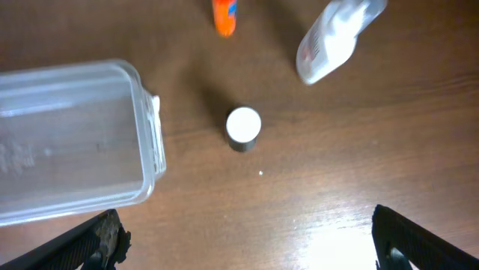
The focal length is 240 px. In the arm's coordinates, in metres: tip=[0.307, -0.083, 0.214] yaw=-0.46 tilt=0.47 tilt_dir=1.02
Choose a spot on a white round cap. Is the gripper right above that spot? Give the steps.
White round cap: at (243, 121)
Where the gripper would land: (229, 167)
Offset right in the picture ~ 0.010 m
Offset up in the picture ~ 0.051 m
Picture right, in the arm's axes = (cos(yaw), sin(yaw)) = (cos(-0.46), sin(-0.46)) = (0.896, -0.444)
Picture up, in the arm's axes = (-sin(yaw), cos(yaw)) = (0.444, 0.896)
Move = offset right * picture right + offset up * picture up = 0.010 * (0.896, -0.444) + 0.051 * (0.444, 0.896) = (0.032, 0.041) m
Target = tip + move = (0.307, -0.083) + (0.032, 0.041) = (0.339, -0.042) m
Length of the move = sqrt(0.032**2 + 0.041**2) = 0.052 m
Lined up (within 0.02 m)? 0.052 >= 0.02, so no
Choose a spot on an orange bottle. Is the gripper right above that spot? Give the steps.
Orange bottle: at (228, 12)
Where the gripper would land: (229, 167)
Offset right in the picture ~ -0.004 m
Offset up in the picture ~ 0.178 m
Picture right, in the arm's axes = (cos(yaw), sin(yaw)) = (cos(-0.46), sin(-0.46)) = (0.896, -0.444)
Picture up, in the arm's axes = (-sin(yaw), cos(yaw)) = (0.444, 0.896)
Move = offset right * picture right + offset up * picture up = -0.004 * (0.896, -0.444) + 0.178 * (0.444, 0.896) = (0.075, 0.161) m
Target = tip + move = (0.307, -0.083) + (0.075, 0.161) = (0.382, 0.078) m
Length of the move = sqrt(0.075**2 + 0.161**2) = 0.178 m
Lined up (within 0.02 m)? 0.178 >= 0.02, so no
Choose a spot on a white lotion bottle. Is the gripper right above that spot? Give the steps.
White lotion bottle: at (328, 43)
Where the gripper would land: (229, 167)
Offset right in the picture ~ 0.092 m
Offset up in the picture ~ 0.128 m
Picture right, in the arm's axes = (cos(yaw), sin(yaw)) = (cos(-0.46), sin(-0.46)) = (0.896, -0.444)
Picture up, in the arm's axes = (-sin(yaw), cos(yaw)) = (0.444, 0.896)
Move = offset right * picture right + offset up * picture up = 0.092 * (0.896, -0.444) + 0.128 * (0.444, 0.896) = (0.139, 0.074) m
Target = tip + move = (0.307, -0.083) + (0.139, 0.074) = (0.446, -0.009) m
Length of the move = sqrt(0.139**2 + 0.074**2) = 0.157 m
Lined up (within 0.02 m)? 0.157 >= 0.02, so no
